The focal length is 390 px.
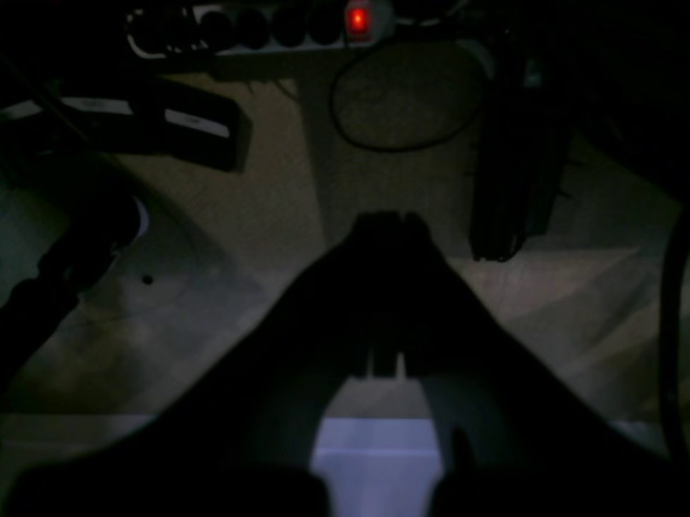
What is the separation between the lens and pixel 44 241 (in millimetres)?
891

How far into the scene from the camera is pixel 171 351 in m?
1.078

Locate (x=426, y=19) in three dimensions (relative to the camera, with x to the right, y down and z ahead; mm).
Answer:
(98, -287, 462)

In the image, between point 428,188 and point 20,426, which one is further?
point 20,426

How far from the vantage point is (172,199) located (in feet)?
2.542

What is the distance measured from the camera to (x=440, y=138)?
62.8cm

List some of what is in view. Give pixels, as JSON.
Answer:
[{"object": "red light", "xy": [358, 18]}]

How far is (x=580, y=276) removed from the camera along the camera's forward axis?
2.538ft

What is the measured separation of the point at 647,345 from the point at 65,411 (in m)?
1.741

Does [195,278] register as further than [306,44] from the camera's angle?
Yes

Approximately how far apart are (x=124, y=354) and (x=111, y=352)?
0.117ft

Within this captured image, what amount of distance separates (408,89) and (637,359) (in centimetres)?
85.7

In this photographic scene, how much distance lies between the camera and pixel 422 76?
57.5cm

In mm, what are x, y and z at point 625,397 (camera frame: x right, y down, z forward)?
(760, 376, 983)

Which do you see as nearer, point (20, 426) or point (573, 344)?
point (573, 344)

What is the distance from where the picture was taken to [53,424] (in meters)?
1.331

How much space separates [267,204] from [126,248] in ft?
1.142

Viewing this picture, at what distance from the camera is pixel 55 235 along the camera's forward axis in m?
0.873
